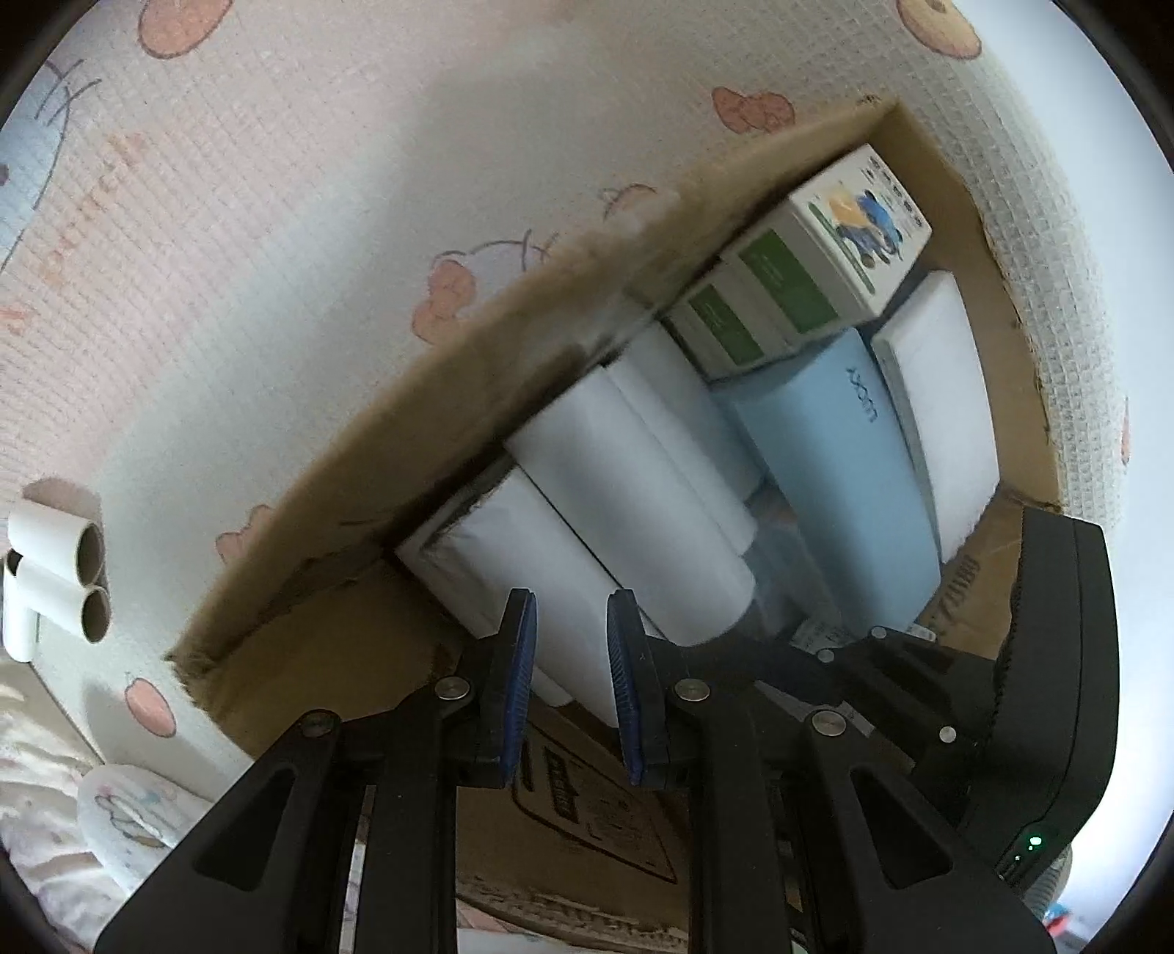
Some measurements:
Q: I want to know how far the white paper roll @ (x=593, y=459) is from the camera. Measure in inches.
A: 5.8 in
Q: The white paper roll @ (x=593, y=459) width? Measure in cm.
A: 4.1 cm
